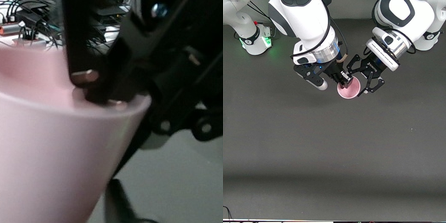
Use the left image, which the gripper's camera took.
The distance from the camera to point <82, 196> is 126 mm.
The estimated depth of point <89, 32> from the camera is 113 mm.
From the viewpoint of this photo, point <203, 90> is 132 mm away.
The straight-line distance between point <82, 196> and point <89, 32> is 60 mm.
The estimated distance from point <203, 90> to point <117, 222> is 59 mm.
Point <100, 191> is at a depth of 136 mm.
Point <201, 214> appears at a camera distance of 741 mm.
